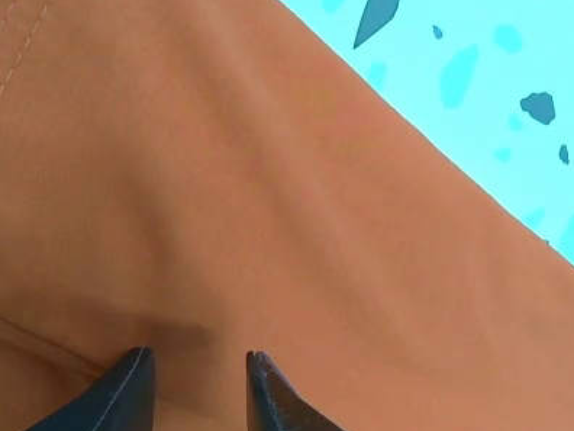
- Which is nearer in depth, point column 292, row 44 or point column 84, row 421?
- Point column 84, row 421
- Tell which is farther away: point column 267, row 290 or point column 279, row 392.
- Point column 267, row 290
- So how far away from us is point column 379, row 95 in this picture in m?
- 0.179 metres
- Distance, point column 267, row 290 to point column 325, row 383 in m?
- 0.042 metres
